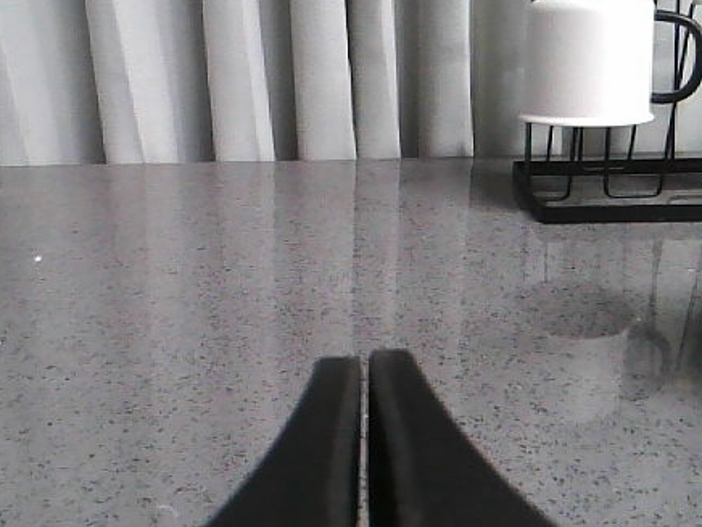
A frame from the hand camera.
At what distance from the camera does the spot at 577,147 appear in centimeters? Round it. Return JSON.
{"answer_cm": 69}
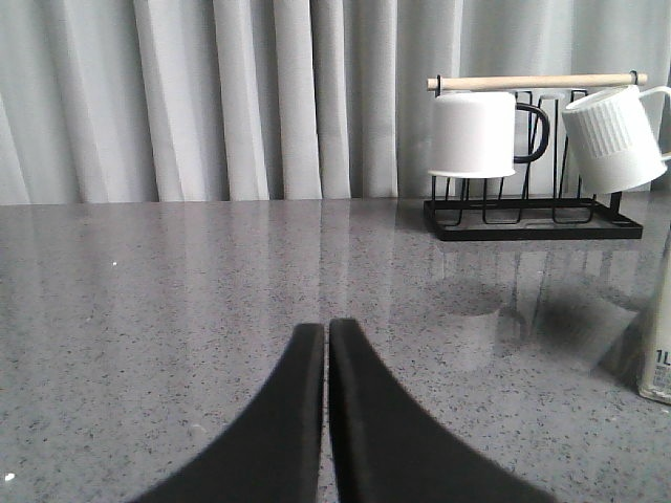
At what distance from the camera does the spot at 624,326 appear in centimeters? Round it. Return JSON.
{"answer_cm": 40}
